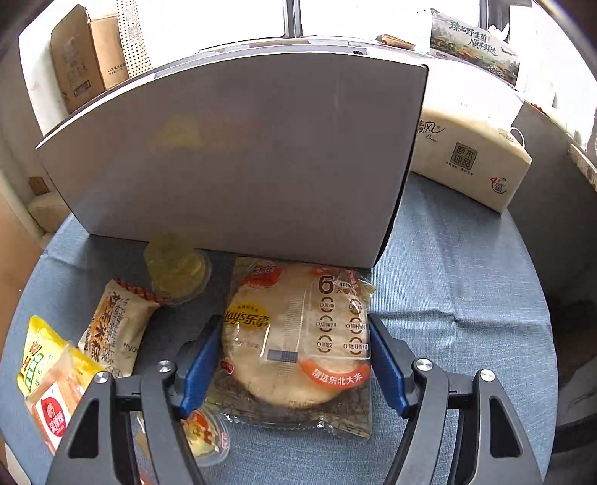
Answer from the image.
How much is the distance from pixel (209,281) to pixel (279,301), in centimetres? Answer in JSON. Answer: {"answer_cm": 6}
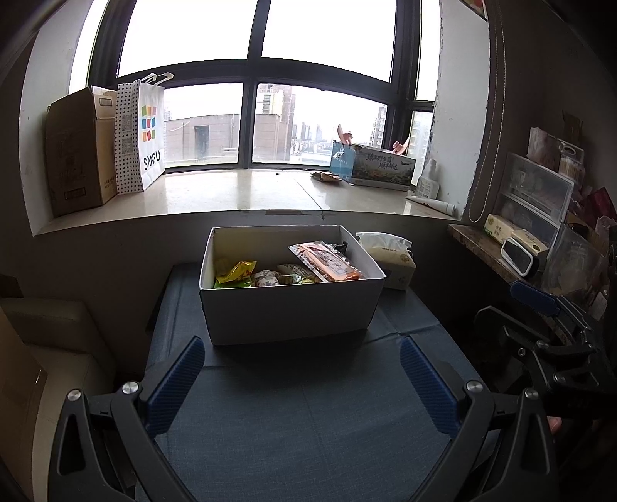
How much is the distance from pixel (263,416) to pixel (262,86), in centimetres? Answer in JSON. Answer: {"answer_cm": 114}
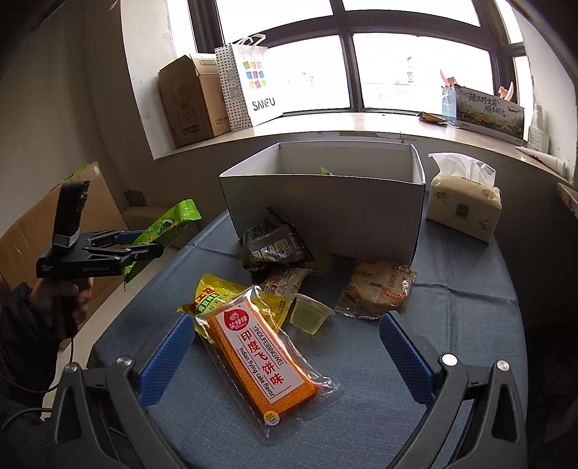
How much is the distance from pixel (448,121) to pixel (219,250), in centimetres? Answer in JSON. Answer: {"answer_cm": 89}
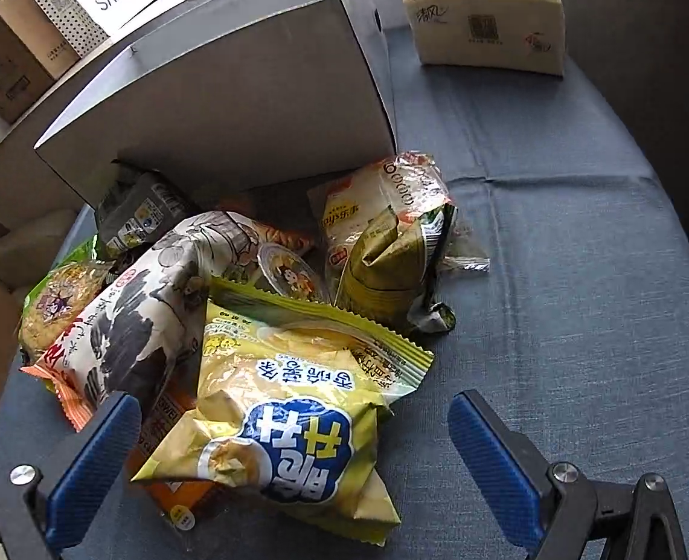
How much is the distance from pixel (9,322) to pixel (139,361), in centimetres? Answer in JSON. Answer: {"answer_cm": 91}
